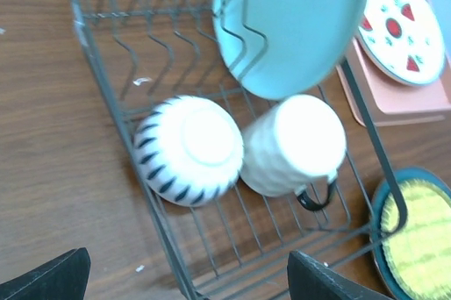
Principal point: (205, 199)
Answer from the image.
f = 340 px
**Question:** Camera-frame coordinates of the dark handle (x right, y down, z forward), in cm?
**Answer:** (11.5, 0.2, 39.0)

